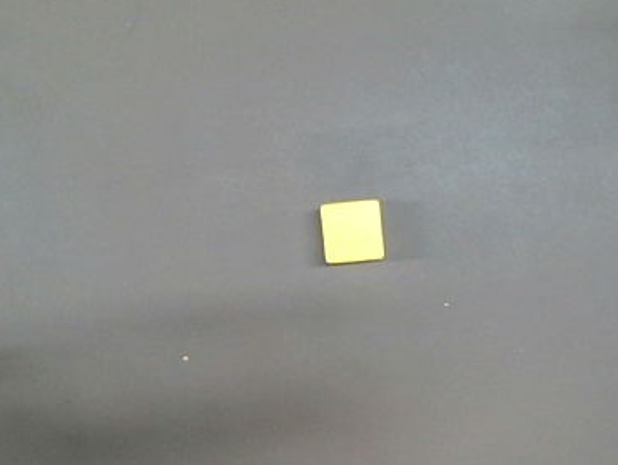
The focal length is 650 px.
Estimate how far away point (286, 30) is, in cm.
55.8
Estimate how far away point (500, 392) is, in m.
0.60
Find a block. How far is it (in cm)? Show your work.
Pixel: (353, 233)
Opposite edges: (349, 201), (355, 261)
Size in pixels = √((355 − 349)² + (261 − 201)²) = 60 px
Actual size ≈ 5.0 cm
Distance = focal length × actual size / size in pixels = 650 × 5.0 / 60 = 54.2 cm
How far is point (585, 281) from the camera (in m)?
0.58
